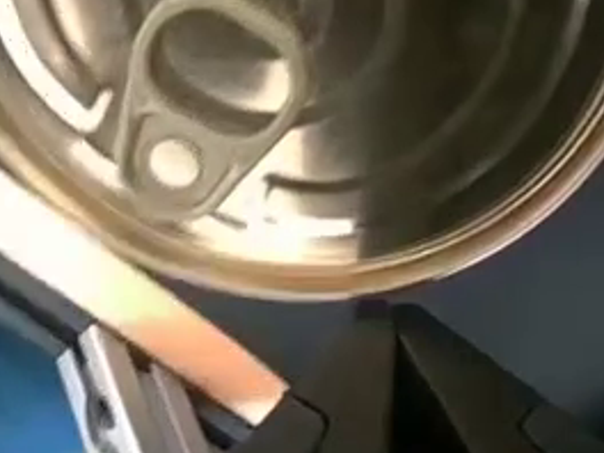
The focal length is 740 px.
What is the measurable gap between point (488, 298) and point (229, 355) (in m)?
0.062

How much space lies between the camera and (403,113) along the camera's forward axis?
0.128m

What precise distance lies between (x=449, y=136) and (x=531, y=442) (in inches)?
2.89

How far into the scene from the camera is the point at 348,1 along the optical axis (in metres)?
0.119

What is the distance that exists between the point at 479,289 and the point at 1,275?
10.8 cm

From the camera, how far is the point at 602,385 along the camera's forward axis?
15.7 centimetres

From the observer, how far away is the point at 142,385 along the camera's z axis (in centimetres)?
17.6

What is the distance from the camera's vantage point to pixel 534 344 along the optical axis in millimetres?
155

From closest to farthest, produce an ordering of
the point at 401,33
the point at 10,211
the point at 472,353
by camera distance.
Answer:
the point at 472,353
the point at 401,33
the point at 10,211

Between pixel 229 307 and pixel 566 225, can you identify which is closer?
pixel 566 225

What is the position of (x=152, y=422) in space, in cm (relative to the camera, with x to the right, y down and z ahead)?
(-3.4, 4.4, 17.1)

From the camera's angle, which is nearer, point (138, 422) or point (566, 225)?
point (566, 225)

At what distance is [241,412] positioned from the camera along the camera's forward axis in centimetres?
18.7

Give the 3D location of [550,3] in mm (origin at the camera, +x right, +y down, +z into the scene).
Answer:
(39, -35, 114)

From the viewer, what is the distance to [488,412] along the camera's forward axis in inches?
2.75

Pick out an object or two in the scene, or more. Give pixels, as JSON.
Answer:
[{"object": "ring-pull can", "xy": [273, 14]}]

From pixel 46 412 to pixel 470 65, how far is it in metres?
0.590

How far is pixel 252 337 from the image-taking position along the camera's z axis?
0.171 m
